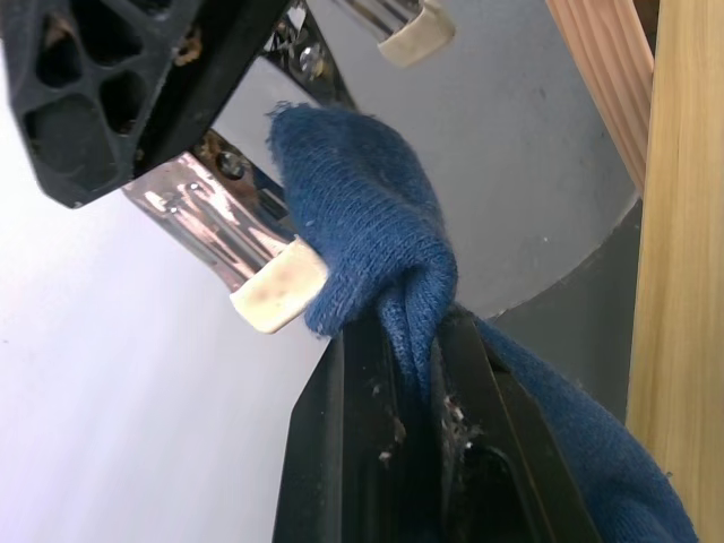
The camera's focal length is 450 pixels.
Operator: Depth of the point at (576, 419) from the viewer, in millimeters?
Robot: In this image, the depth of the point at (576, 419) is roughly 87 mm.
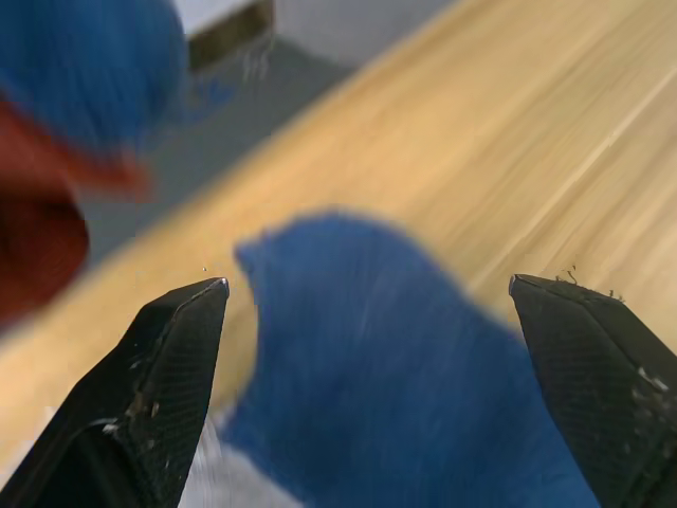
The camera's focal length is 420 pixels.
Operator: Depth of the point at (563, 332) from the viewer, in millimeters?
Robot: In this image, the depth of the point at (563, 332) is roughly 80 mm.
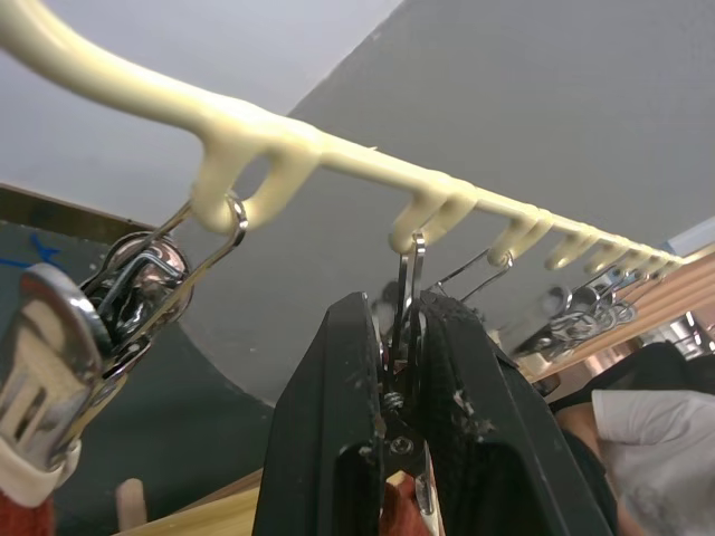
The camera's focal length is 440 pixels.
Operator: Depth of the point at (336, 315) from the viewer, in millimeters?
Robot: In this image, the depth of the point at (336, 315) is roughly 83 mm.
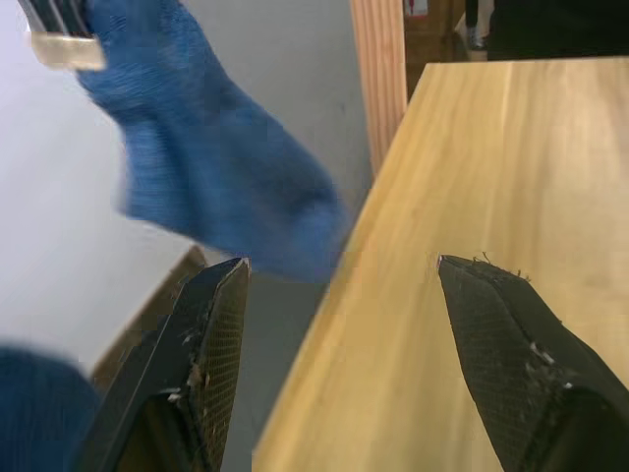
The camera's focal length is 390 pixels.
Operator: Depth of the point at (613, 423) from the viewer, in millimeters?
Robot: In this image, the depth of the point at (613, 423) is roughly 54 mm.
